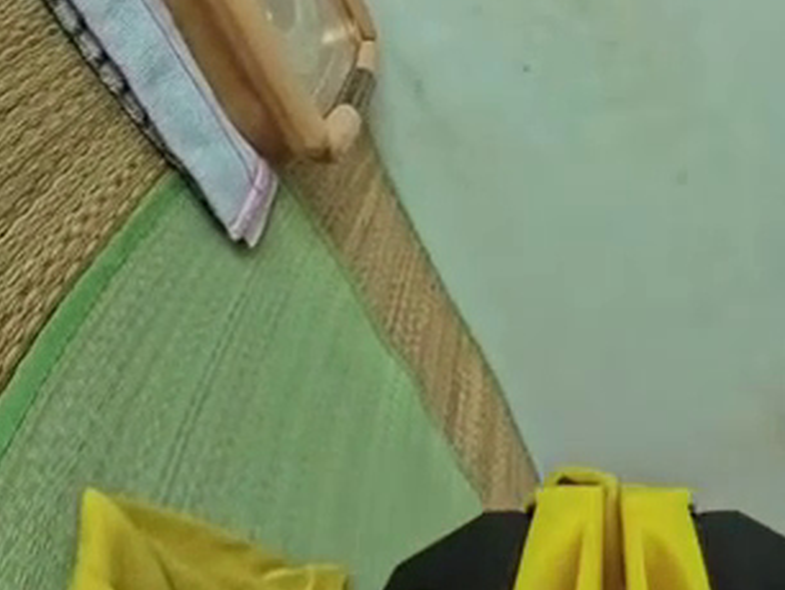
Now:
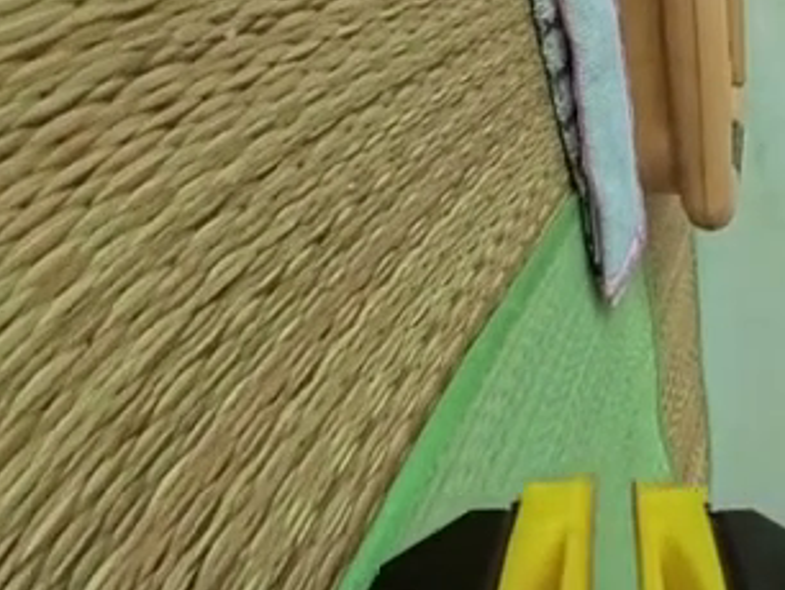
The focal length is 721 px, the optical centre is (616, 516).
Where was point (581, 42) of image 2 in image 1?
[124, 63]
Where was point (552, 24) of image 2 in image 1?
[101, 59]
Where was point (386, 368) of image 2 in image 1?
out of view
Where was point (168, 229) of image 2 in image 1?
out of view
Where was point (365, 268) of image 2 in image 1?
out of view
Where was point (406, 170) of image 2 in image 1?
out of view
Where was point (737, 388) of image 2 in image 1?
[487, 303]
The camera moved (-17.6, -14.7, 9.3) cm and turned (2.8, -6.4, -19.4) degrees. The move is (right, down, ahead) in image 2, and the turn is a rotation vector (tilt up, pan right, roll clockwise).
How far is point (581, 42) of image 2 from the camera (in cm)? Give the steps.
Match in image 1: (124, 63)
Lens distortion: too large to triangulate
Depth by eye ≈ 37.5 cm
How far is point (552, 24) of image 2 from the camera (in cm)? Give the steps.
Match in image 1: (101, 59)
Lens distortion: too large to triangulate
Depth by eye ≈ 36.7 cm
